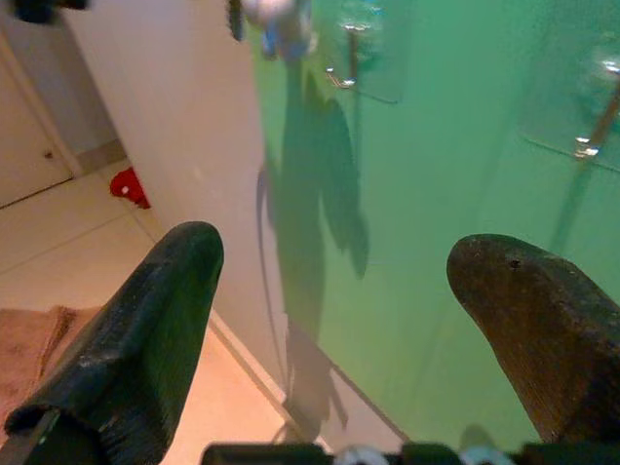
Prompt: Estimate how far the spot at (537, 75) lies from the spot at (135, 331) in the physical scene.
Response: approx. 135 millimeters

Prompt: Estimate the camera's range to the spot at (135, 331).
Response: approx. 60 millimeters

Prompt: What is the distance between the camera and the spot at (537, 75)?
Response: approx. 122 millimeters

